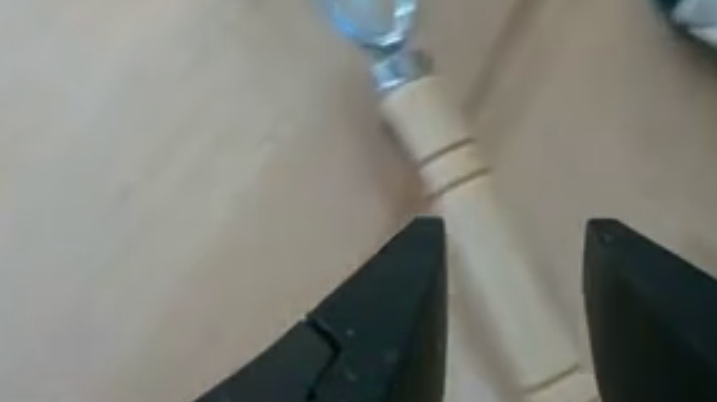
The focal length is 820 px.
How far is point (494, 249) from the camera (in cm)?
16.1
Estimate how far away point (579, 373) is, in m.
0.158
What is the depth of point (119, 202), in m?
0.176
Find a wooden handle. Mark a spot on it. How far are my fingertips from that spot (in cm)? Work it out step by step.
Where the fingertips would meet: at (520, 252), depth: about 11.0 cm
Wooden handle: at (552, 380), depth: about 15.7 cm
Forward = object depth - fingertip depth = 15.7 - 11.0 = 4.7 cm
Right of the fingertips: about 1.1 cm
Down from the fingertips: about 3.3 cm
Distance = sqrt(forward^2 + right^2 + down^2) = sqrt(4.7^2 + 1.1^2 + 3.3^2) = 5.8 cm
